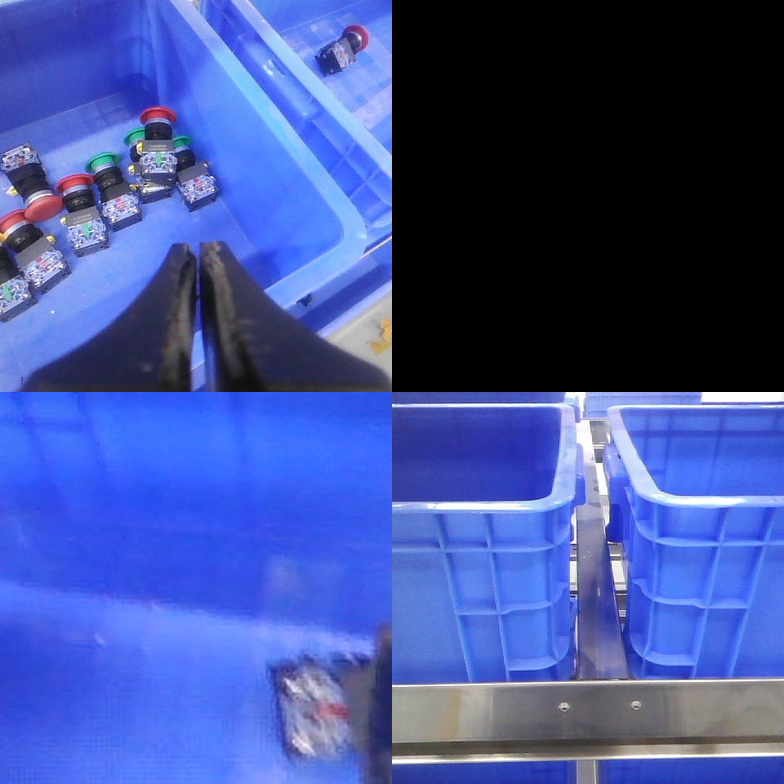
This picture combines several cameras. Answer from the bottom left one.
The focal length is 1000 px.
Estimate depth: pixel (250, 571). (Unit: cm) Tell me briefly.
From the viewpoint of this photo, pixel (250, 571) is 46.5 centimetres away.

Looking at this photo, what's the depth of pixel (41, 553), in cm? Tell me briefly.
From where the picture was taken, pixel (41, 553) is about 47.9 centimetres away.

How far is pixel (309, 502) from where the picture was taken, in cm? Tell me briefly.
Pixel (309, 502) has a depth from the camera of 43.7 centimetres.

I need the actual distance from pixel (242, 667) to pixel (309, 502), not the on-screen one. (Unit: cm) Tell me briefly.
A string stretched from pixel (242, 667) to pixel (309, 502) would measure 7.6 centimetres.

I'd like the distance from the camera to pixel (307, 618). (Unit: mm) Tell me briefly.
From where the picture was taken, pixel (307, 618) is about 453 millimetres away.

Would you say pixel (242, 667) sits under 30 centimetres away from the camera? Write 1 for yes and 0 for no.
0

